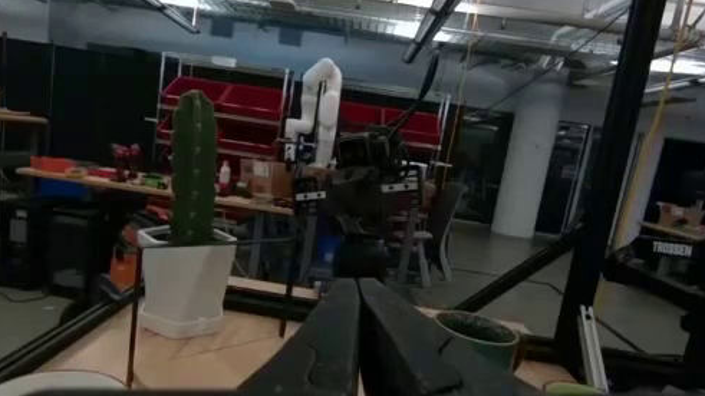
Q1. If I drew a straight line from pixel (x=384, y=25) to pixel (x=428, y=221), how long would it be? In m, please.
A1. 2.42

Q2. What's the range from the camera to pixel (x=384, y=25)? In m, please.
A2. 4.56

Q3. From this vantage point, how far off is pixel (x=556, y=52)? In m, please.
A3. 4.47

